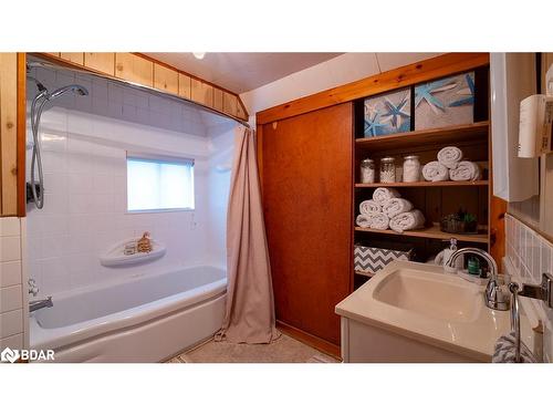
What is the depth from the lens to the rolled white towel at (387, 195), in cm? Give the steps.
Edge pixels: (371, 196), (400, 196)
Real size across the line of sight ≈ 15.6 cm
Size in the image = 400 - 371 = 29 px
Focal length ≈ 220 px
Depth = focal length · real size / size in the image = 220 · 15.6 / 29 = 118.3 cm
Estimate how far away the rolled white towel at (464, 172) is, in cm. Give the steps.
Edge pixels: (449, 171), (480, 170)
Real size across the line of sight ≈ 14.0 cm
Size in the image = √((480 - 449)² + (171 - 170)²) = 31 px
Depth = focal length · real size / size in the image = 220 · 14.0 / 31 = 99.4 cm
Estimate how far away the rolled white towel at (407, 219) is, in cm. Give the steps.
Edge pixels: (389, 224), (424, 217)
Real size across the line of sight ≈ 18.8 cm
Size in the image = √((424 - 389)² + (224 - 217)²) = 36 px
Depth = focal length · real size / size in the image = 220 · 18.8 / 36 = 114.9 cm
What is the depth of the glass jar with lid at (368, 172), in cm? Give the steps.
Edge pixels: (368, 158), (368, 183)
Real size across the line of sight ≈ 14.8 cm
Size in the image = 183 - 158 = 25 px
Depth = focal length · real size / size in the image = 220 · 14.8 / 25 = 130.2 cm
